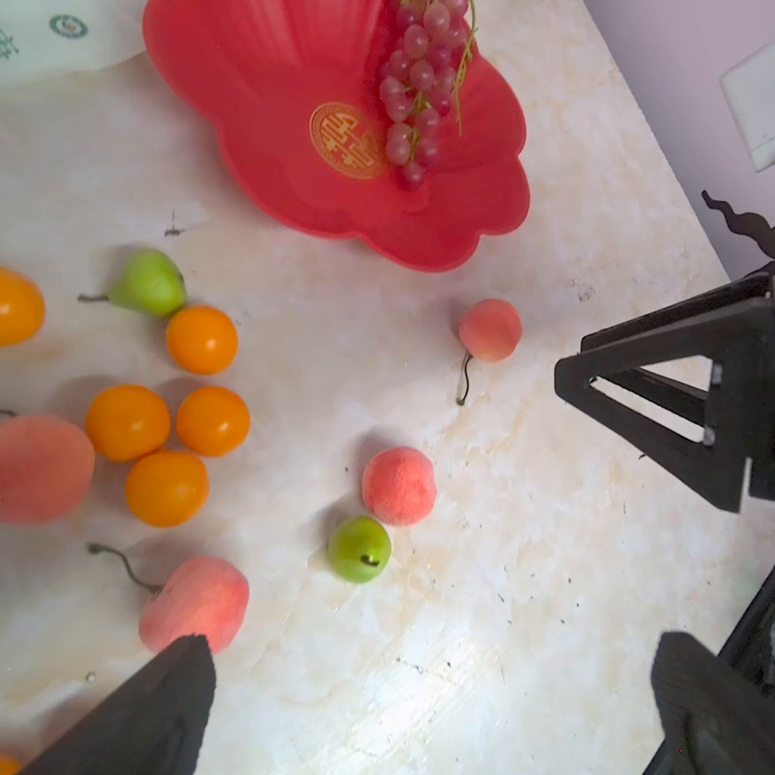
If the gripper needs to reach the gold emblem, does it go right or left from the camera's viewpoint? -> Left.
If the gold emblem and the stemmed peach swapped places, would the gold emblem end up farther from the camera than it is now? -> No.
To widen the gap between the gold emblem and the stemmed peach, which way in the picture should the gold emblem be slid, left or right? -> Right.
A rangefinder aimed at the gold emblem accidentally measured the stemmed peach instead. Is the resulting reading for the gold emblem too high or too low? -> Too low.
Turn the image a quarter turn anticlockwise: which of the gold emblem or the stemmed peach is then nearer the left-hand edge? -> The gold emblem.
